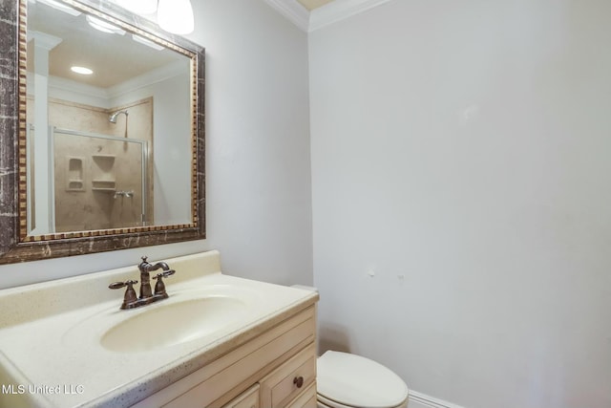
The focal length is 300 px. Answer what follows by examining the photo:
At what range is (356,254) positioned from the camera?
5.98ft

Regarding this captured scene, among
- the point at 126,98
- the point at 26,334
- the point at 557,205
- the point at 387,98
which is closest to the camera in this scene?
the point at 26,334

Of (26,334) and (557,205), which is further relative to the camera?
(557,205)

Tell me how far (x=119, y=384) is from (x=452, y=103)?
165cm

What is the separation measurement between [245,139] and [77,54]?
28.6 inches

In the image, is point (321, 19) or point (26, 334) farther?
point (321, 19)

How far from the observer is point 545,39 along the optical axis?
131 centimetres

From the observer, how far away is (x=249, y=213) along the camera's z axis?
156 cm

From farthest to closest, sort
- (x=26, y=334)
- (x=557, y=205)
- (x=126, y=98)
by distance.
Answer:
1. (x=557, y=205)
2. (x=126, y=98)
3. (x=26, y=334)

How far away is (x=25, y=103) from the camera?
0.85 metres

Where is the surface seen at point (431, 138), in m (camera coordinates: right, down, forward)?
(0.65, -0.34, 1.57)

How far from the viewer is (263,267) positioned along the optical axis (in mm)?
1640

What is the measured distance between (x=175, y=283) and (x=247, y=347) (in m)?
0.53

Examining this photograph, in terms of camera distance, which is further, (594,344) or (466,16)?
(466,16)

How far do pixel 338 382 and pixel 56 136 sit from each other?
1.40m

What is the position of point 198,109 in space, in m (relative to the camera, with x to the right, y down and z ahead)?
(-0.46, -0.40, 1.30)

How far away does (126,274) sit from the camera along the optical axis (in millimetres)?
1017

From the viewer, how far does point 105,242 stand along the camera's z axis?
3.31 ft

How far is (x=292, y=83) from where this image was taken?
6.11 ft

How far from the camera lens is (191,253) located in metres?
1.28

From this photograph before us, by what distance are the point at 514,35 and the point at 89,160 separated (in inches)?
70.7

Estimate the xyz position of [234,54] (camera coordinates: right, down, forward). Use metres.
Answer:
(-0.35, -0.73, 1.48)

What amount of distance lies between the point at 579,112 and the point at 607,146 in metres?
0.17
